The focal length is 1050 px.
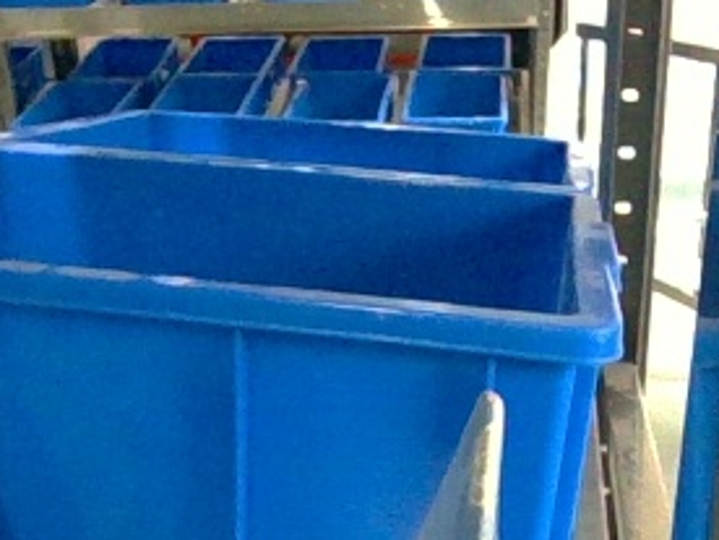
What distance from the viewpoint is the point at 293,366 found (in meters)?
0.412

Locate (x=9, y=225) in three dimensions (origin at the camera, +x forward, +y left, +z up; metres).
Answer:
(0.807, 0.267, 0.033)

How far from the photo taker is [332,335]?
39.7cm

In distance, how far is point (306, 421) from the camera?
0.418 metres

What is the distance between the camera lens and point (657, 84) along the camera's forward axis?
2.724 ft

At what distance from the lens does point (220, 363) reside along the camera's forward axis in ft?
1.365

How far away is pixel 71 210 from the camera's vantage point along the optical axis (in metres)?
0.798

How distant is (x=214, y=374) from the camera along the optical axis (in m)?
0.418

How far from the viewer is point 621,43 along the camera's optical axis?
82.9 centimetres

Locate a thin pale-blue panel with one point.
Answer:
[467, 499]

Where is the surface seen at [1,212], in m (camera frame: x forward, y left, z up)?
(0.806, 0.272, 0.043)
